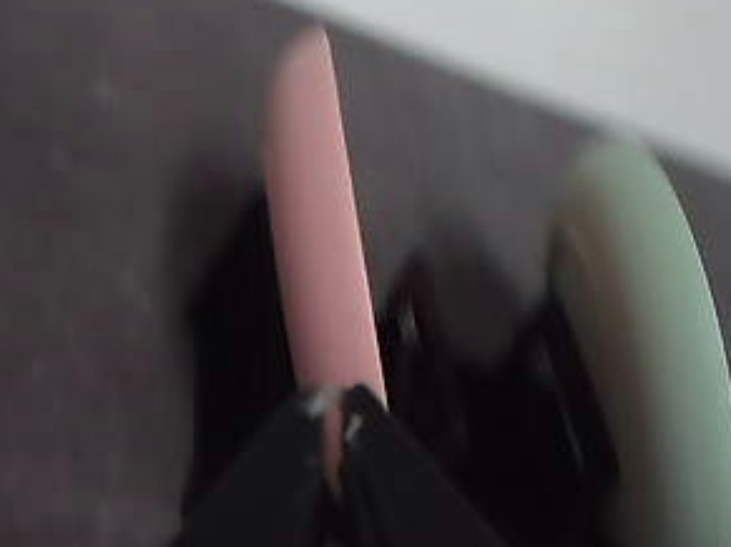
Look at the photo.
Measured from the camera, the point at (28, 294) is 483 mm away.
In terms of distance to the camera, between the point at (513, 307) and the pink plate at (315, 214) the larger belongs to the point at (513, 307).
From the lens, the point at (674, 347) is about 416 mm away.
